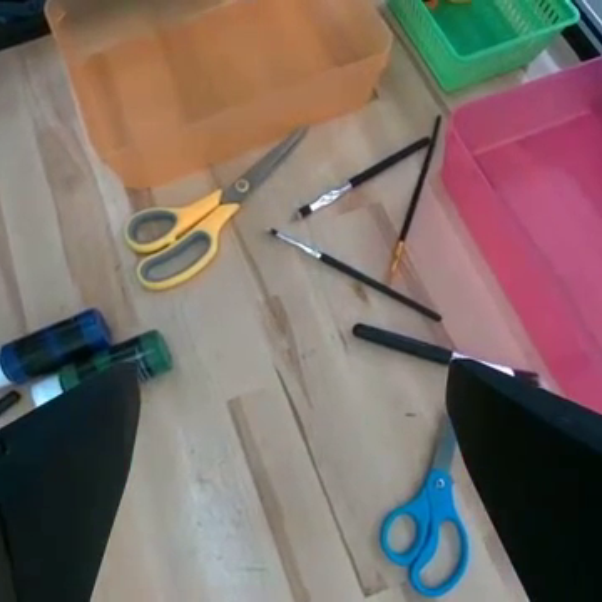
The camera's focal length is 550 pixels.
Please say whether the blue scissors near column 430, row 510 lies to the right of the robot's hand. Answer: Yes.
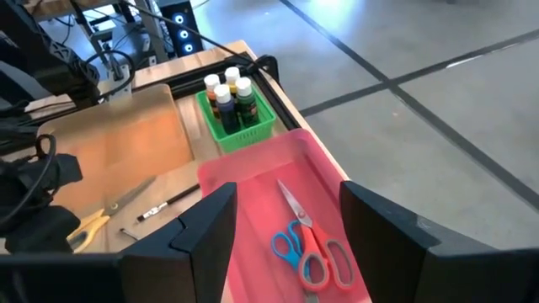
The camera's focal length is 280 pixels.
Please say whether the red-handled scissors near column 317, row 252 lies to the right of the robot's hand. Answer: Yes.
